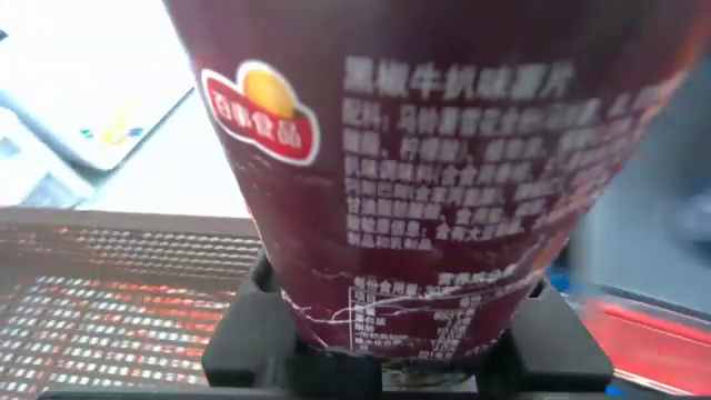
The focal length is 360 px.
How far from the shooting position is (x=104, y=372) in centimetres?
33.2

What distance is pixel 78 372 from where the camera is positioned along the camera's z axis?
33.4cm
